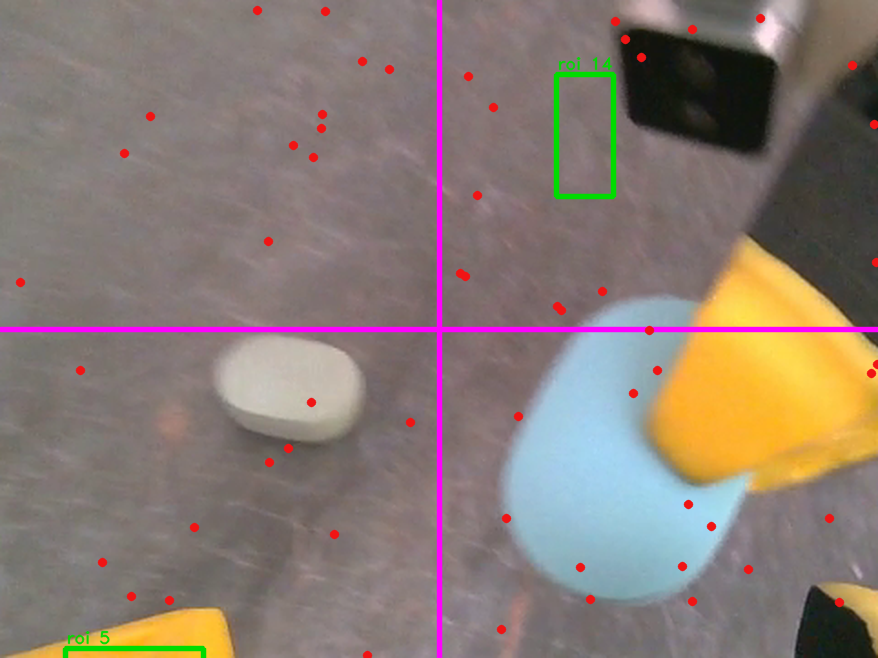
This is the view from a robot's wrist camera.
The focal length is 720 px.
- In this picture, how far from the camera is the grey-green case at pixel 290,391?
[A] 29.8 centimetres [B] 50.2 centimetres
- [A]
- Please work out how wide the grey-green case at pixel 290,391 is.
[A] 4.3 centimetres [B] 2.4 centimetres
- [A]
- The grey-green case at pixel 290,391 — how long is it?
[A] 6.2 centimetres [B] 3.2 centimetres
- [A]
